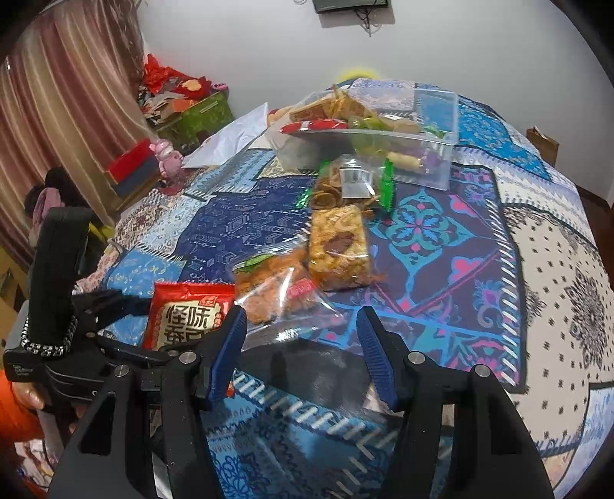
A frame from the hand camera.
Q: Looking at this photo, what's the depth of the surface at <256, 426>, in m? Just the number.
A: 0.121
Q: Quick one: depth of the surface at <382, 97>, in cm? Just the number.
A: 42.4
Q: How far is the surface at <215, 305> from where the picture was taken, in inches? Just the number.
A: 7.1
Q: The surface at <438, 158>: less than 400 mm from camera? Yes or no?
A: Yes
